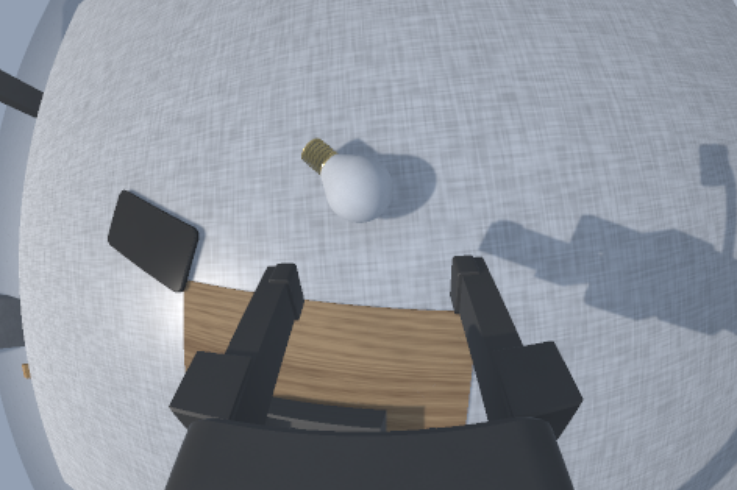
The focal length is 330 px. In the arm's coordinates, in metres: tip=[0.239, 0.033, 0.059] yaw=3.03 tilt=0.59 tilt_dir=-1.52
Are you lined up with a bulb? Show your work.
Bulb: at (350, 181)
Spot straight below the gripper: (398, 271)
Offset right in the picture ~ -0.028 m
Offset up in the picture ~ 0.071 m
Picture right, in the arm's axes = (cos(yaw), sin(yaw)) = (cos(3.03), sin(3.03)) = (-0.994, 0.111)
Picture up, in the arm's axes = (-sin(yaw), cos(yaw)) = (-0.111, -0.994)
Move = offset right * picture right + offset up * picture up = -0.028 * (-0.994, 0.111) + 0.071 * (-0.111, -0.994) = (0.020, -0.074) m
Goal = tip + move = (0.239, 0.033) + (0.020, -0.074) = (0.259, -0.041) m
Distance to move = sqrt(0.020**2 + (-0.074)**2) = 0.077 m
Lined up (within 0.02 m)? 0.077 >= 0.02, so no
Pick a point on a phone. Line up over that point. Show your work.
Phone: at (153, 241)
Spot straight below the gripper: (398, 271)
Offset right in the picture ~ -0.281 m
Offset up in the picture ~ 0.033 m
Picture right, in the arm's axes = (cos(yaw), sin(yaw)) = (cos(3.03), sin(3.03)) = (-0.994, 0.111)
Picture up, in the arm's axes = (-sin(yaw), cos(yaw)) = (-0.111, -0.994)
Move = offset right * picture right + offset up * picture up = -0.281 * (-0.994, 0.111) + 0.033 * (-0.111, -0.994) = (0.276, -0.064) m
Goal = tip + move = (0.239, 0.033) + (0.276, -0.064) = (0.515, -0.031) m
Distance to move = sqrt(0.276**2 + (-0.064)**2) = 0.283 m
Already lined up (within 0.02 m)? 0.283 >= 0.02, so no
